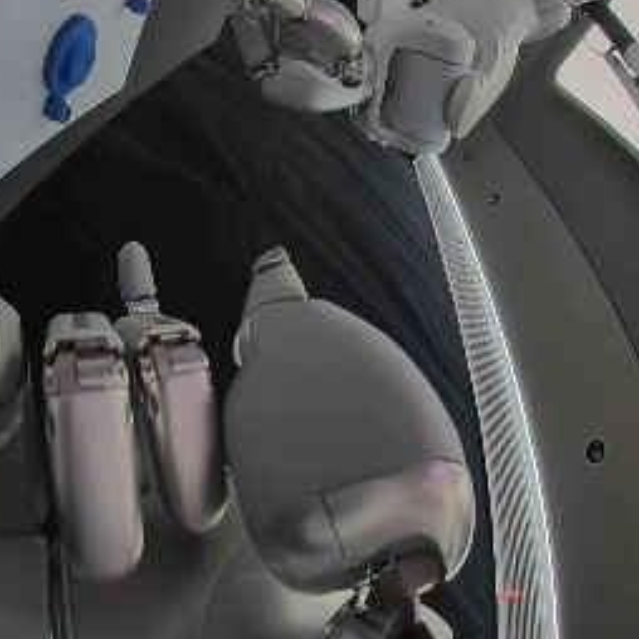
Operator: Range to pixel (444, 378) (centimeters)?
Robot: Approx. 148.0 cm.
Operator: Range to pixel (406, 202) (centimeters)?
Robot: Approx. 222.0 cm.
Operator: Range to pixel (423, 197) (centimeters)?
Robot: Approx. 263.4 cm.
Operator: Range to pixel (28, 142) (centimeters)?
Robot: Approx. 20.0 cm.
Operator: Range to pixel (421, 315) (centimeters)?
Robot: Approx. 157.8 cm.
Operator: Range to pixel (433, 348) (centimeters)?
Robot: Approx. 153.5 cm.
